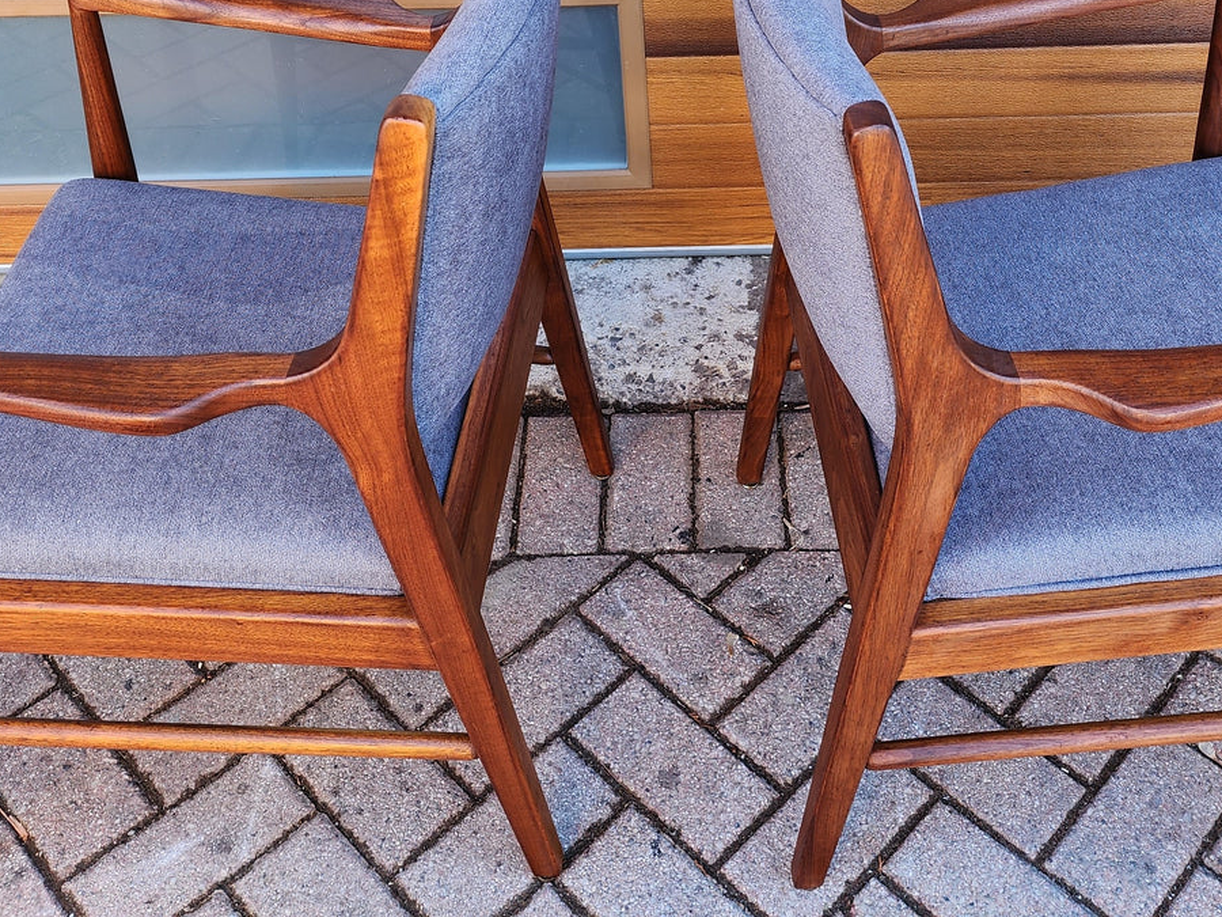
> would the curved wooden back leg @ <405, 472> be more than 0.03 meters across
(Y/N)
Y
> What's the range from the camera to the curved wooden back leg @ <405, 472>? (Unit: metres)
about 1.21 meters
